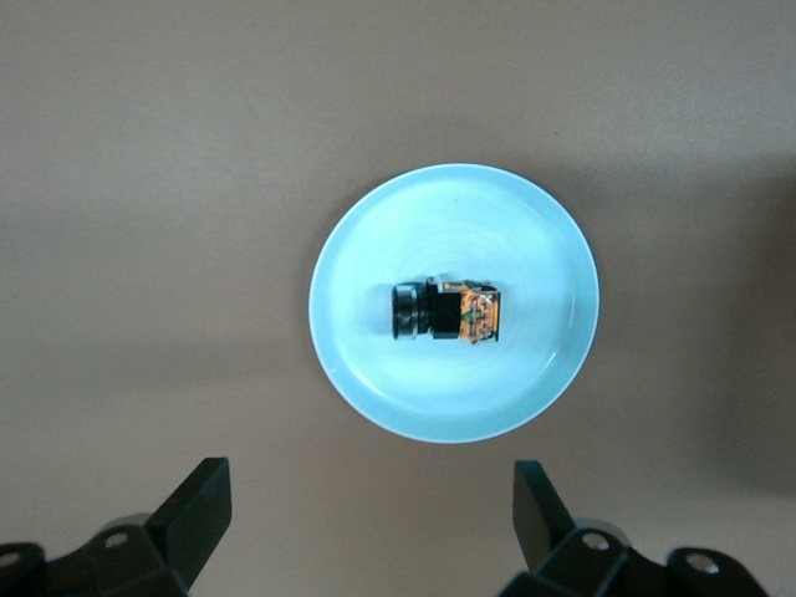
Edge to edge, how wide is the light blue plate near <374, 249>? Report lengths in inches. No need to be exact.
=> 7 inches
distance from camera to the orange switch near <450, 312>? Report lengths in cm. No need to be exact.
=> 30 centimetres
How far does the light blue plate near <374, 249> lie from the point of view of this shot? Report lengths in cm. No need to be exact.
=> 31 centimetres
